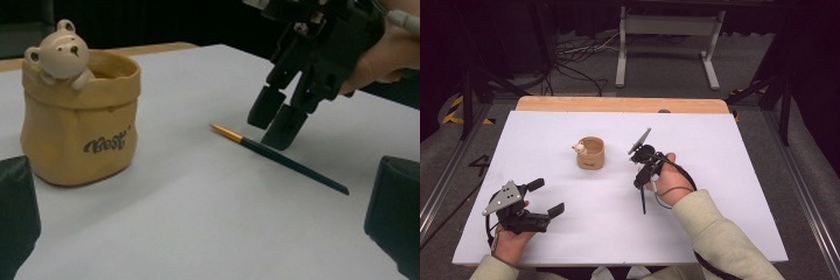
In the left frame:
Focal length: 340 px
(1) the pot seen at (79, 123), width
A: 13cm
B: 4cm
C: 7cm
Solution: C
(2) In terms of distance to the camera, which is greater: the pot seen at (79, 123) or the brush seen at (282, 159)?
A: the pot
B: the brush
Solution: B
(3) How much is the distance from the brush seen at (282, 159) to the pot seen at (79, 123)?
A: 19cm
B: 11cm
C: 4cm
D: 7cm
Solution: A
